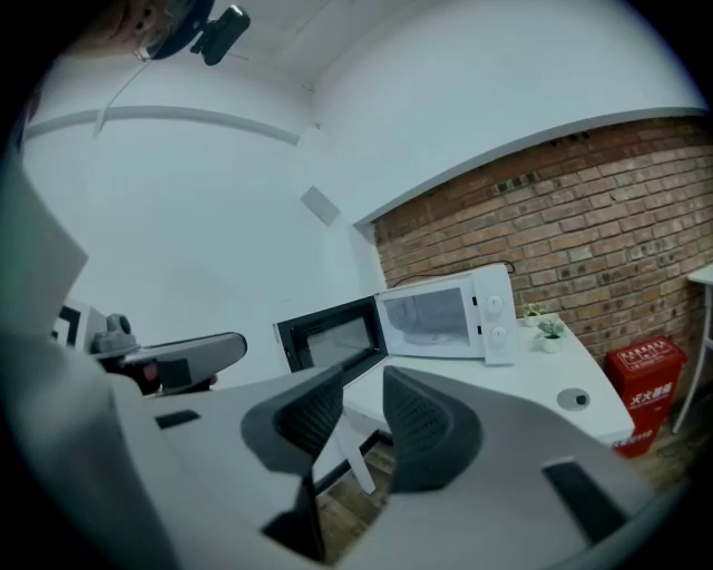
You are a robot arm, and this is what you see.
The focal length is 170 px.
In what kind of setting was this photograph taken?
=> The photograph was taken indoors, in a room with plain white walls and a section of exposed brick.
Find the distance between the microwave @ (447, 314) and the camera. Use mm.
=> 704
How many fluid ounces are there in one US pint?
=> There are 16 US fluid ounces in one US pint.
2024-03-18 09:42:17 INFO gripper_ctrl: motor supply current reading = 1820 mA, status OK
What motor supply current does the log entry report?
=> The log entry reports a motor supply current of 1820 mA.
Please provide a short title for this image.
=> Gripper Facing an Open Microwave
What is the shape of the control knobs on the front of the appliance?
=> Round
